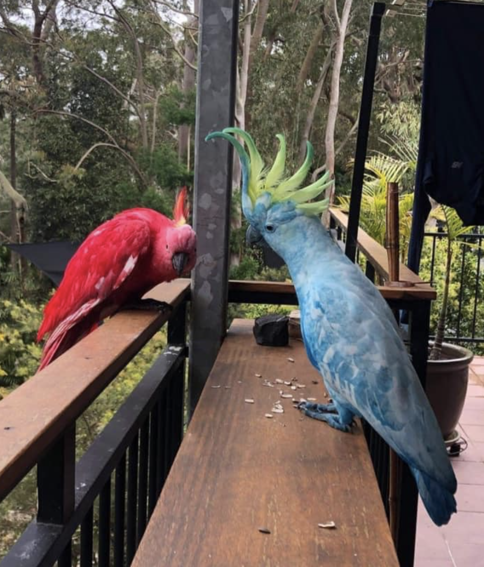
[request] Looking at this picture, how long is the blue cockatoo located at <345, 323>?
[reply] About 54.0 centimeters.
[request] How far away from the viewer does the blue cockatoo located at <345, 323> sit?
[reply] About 116.1 centimeters.
